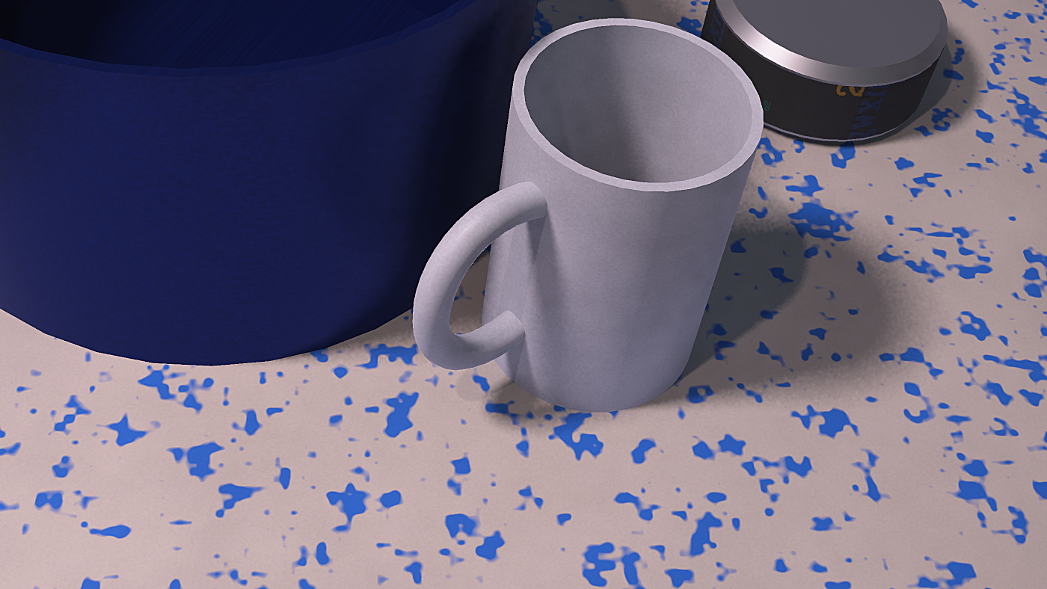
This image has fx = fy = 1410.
The range from the camera to the spot at pixel (400, 409) is 16.3 inches.
In this image, the depth of the mug seen at (593, 237) is roughly 14.3 inches.
Looking through the camera, the spot at pixel (493, 279) is about 16.2 inches away.
Of the spot at pixel (81, 235) and the spot at pixel (827, 318), the lower depth value goes to the spot at pixel (81, 235).
